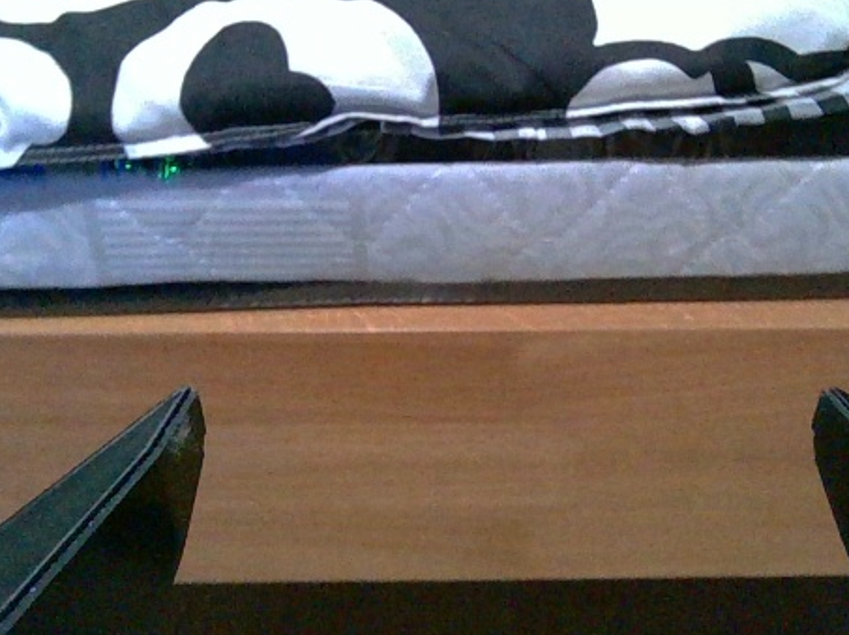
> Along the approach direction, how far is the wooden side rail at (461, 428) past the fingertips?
Something like 159 mm.
